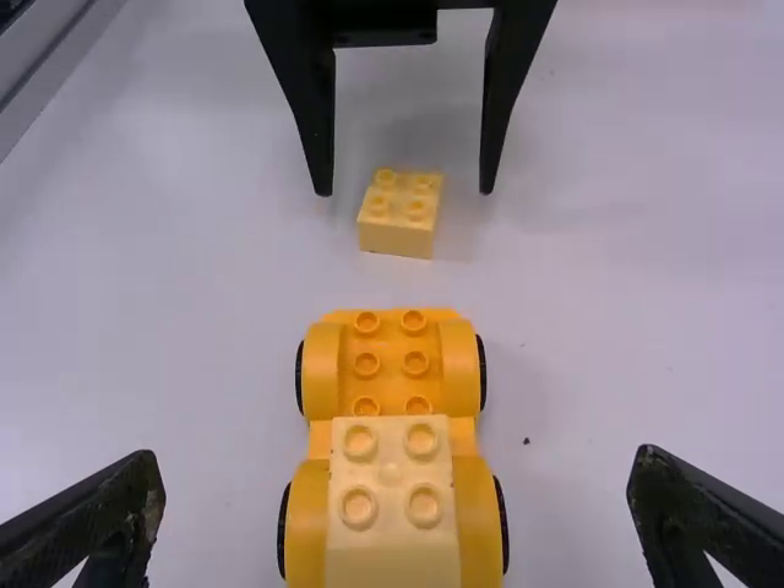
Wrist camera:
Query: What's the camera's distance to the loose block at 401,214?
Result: 198mm
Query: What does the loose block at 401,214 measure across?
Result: 32mm
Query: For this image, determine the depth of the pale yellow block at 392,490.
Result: 118mm
